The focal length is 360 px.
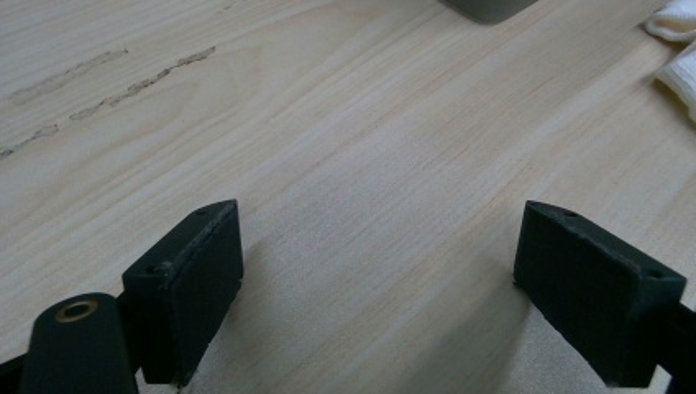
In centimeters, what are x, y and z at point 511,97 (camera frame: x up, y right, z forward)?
(3.9, 6.3, 13.7)

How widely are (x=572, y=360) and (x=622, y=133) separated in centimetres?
8.6

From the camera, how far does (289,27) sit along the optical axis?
0.156 m

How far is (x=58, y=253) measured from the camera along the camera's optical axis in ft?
0.354

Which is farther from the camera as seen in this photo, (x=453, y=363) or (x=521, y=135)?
(x=521, y=135)

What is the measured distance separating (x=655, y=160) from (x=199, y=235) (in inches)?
5.85

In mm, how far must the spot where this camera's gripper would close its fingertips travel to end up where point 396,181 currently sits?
16

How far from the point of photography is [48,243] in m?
0.109

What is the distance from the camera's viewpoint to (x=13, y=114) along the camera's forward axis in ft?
0.436

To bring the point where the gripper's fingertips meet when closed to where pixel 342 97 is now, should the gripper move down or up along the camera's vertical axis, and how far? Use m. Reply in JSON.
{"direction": "up", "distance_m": 0.046}

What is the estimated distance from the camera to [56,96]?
137 millimetres

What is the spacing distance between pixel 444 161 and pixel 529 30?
8.4 centimetres

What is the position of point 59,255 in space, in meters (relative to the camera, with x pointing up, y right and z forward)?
(-0.018, -0.088, 0.108)

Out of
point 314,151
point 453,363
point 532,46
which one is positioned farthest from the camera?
point 532,46

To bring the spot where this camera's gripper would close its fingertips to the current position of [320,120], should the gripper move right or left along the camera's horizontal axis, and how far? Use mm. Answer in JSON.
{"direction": "left", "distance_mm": 20}

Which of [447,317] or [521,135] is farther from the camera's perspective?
[521,135]

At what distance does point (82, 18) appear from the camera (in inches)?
6.24

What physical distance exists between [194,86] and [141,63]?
2.7cm

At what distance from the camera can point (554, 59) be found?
0.147 meters

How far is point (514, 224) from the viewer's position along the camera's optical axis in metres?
0.113

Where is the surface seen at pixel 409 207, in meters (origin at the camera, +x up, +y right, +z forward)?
(-0.003, 0.020, 0.115)

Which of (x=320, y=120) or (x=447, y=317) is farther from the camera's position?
(x=320, y=120)

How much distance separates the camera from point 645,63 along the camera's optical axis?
0.146 m

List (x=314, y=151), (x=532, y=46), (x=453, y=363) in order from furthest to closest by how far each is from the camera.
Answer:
(x=532, y=46)
(x=314, y=151)
(x=453, y=363)

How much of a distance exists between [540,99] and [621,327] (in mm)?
102

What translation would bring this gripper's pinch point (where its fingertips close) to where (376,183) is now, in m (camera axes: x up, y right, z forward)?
(0.012, 0.000, 0.006)

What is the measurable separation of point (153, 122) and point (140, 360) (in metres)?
0.096
